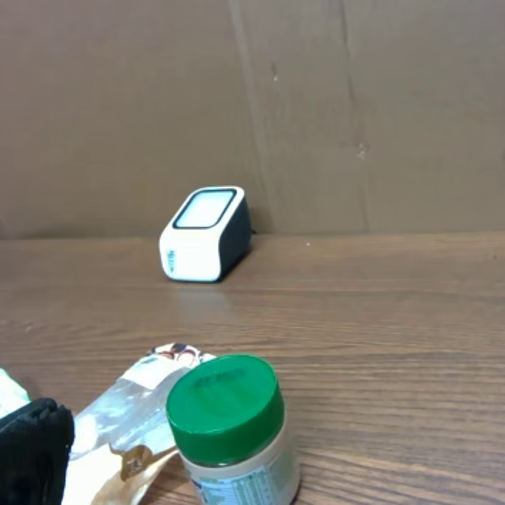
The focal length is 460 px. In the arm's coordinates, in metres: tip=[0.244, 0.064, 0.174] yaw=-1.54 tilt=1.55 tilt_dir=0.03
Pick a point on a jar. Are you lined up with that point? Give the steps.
Jar: pixel (226, 407)
Where the gripper would land if lowered straight down: below the image
Error right in the image ≈ -0.062 m
Error up in the image ≈ 0.123 m
Image right, in the arm's axes = (cos(yaw), sin(yaw)) = (cos(-1.54), sin(-1.54)) = (0.031, -1.000)
Image up, in the arm's axes = (-sin(yaw), cos(yaw)) = (1.000, 0.031)
Move = error right · image right + error up · image up = -0.062 · (0.031, -1.000) + 0.123 · (1.000, 0.031) = (0.121, 0.066) m
Goal = tip + move = (0.244, 0.064) + (0.121, 0.066) = (0.365, 0.130) m
Length of the move = √(0.121² + 0.066²) = 0.138 m
Lined up (within 0.02 m)? 0.138 ≥ 0.02, so no
